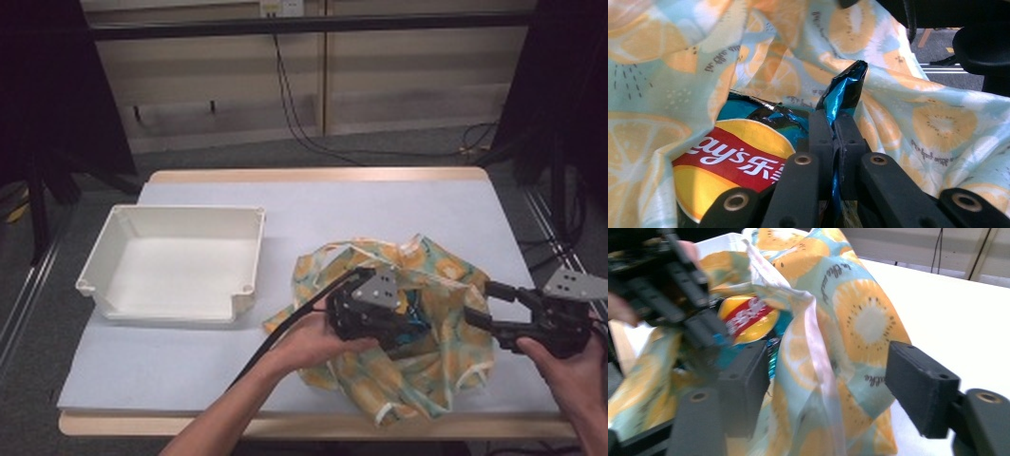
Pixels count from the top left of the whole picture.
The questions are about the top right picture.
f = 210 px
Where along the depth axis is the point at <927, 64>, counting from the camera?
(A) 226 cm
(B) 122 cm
B

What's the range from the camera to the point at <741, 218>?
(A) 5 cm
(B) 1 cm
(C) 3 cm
A

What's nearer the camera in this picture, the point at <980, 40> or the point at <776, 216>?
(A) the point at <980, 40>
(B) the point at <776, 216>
B

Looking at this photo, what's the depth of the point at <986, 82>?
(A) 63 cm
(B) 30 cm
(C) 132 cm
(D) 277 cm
B

